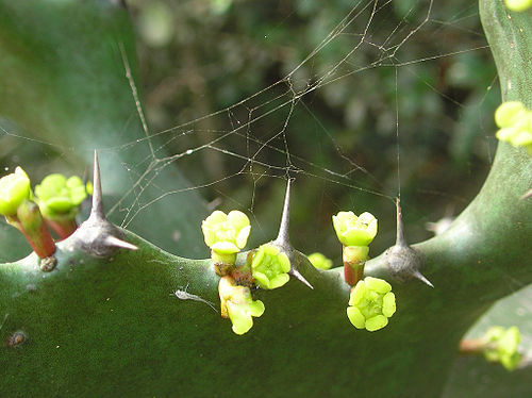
**Question:** Compute the real length of the cluster of buds seen at [245, 274]. Use centimetres.
**Answer:** 1.3 cm

**Question:** How far is the flower stalk seen at [354, 242] from me, looking through this camera in centimetres?
**Answer:** 11.4 cm

**Question:** how far apart the small flower bud seen at [61, 201] and the cluster of buds seen at [245, 274]
Use centimetres.
**Answer:** 3.2 cm

**Question:** Which is closest to the camera between the yellow-green flower bud seen at [226, 237] and the small flower bud seen at [61, 201]?
**Answer:** the yellow-green flower bud

**Question:** What's the z-distance of the thorn seen at [97, 193] from the camera in centimetres?
**Answer:** 11.1 cm

**Question:** Depth reading at the cluster of buds seen at [245, 274] in centimetres?
**Answer:** 11.3 cm

